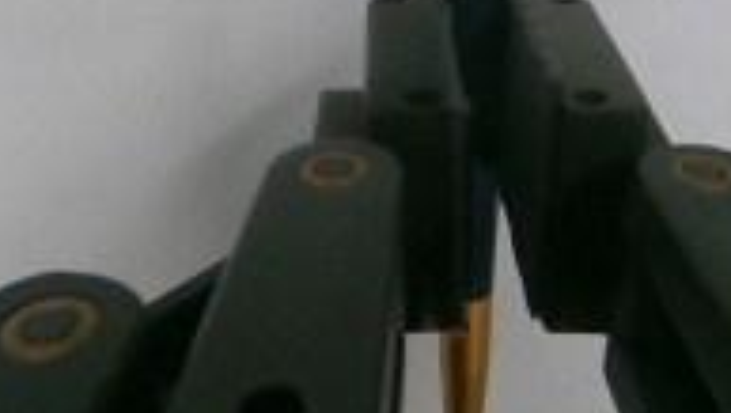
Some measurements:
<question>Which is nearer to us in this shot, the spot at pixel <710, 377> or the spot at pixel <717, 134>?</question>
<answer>the spot at pixel <710, 377></answer>
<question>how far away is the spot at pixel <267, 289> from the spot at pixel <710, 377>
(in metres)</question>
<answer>approximately 0.036m</answer>
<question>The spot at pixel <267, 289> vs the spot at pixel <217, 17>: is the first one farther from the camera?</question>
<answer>no</answer>
